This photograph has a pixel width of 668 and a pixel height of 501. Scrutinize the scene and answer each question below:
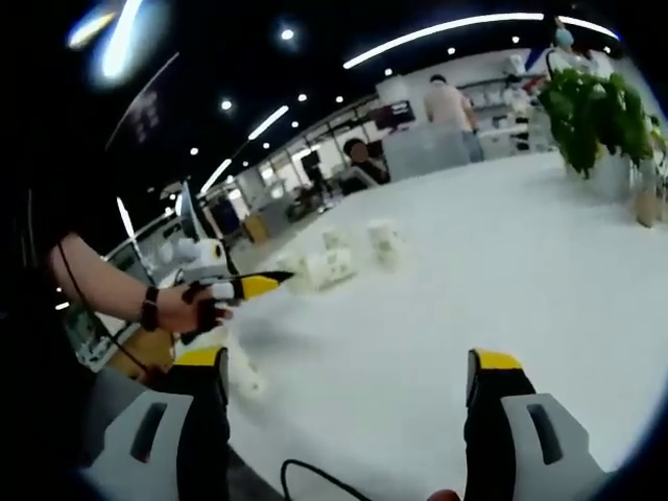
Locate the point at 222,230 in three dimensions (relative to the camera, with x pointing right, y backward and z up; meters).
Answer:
(-3.271, -5.241, 0.632)

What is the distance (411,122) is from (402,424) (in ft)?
10.79

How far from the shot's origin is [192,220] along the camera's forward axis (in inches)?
23.02

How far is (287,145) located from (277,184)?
1.12 m

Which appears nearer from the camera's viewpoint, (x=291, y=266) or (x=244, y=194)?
(x=291, y=266)

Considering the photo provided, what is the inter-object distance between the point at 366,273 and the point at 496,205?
0.35 m

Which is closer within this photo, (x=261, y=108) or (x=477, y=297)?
(x=477, y=297)

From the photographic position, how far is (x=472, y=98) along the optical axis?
3209mm

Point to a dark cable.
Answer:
[329,478]

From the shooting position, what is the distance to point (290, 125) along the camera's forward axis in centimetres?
520.4

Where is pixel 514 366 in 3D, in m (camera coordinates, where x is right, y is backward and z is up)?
(0.075, -0.068, -0.051)

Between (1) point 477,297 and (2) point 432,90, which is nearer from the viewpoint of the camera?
(1) point 477,297

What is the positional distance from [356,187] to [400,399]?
4.59 m

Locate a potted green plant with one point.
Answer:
[595,109]

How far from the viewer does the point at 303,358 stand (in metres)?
0.27

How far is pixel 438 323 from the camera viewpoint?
0.23 meters

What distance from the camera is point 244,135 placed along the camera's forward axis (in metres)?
4.22

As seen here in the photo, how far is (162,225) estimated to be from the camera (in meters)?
4.45

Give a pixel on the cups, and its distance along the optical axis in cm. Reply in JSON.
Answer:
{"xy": [339, 263], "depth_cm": 40.3}

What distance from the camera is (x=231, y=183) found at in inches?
200.89
